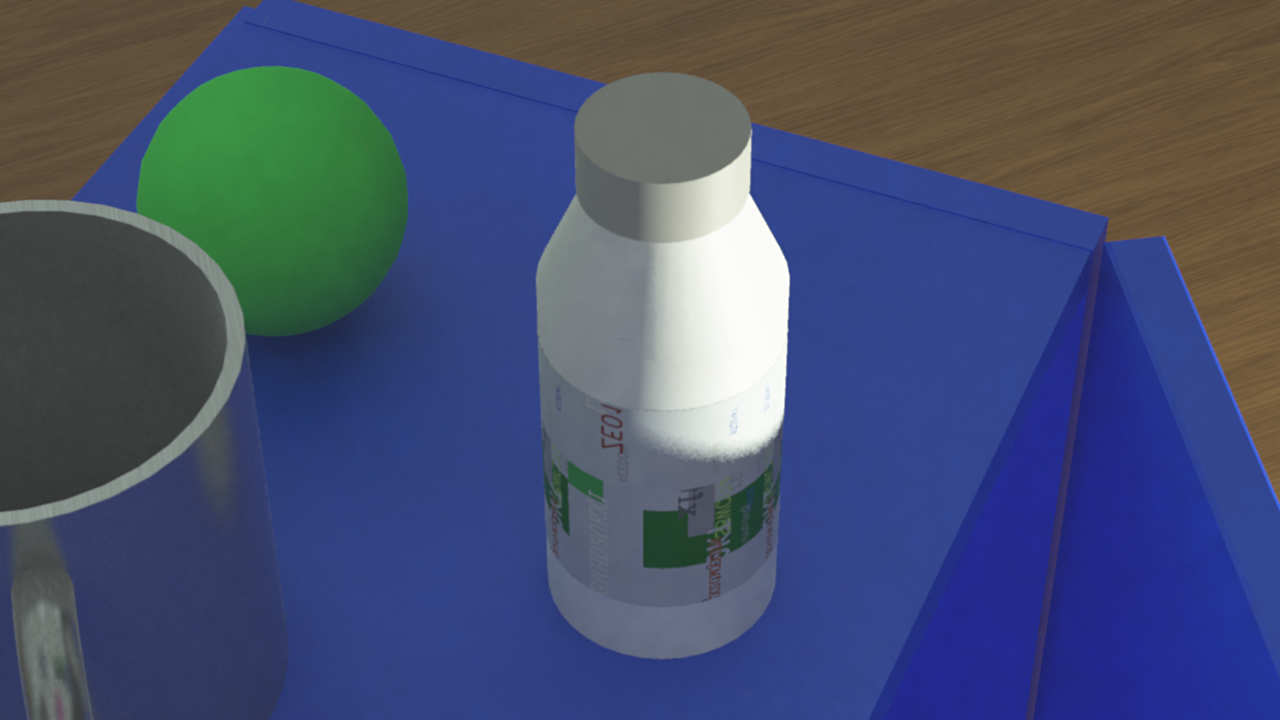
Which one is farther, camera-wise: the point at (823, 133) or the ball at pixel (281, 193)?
The point at (823, 133).
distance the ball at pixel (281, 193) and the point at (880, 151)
102.1 centimeters.
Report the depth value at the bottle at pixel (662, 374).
47.8 centimeters.
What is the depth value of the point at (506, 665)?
52.9 centimeters.
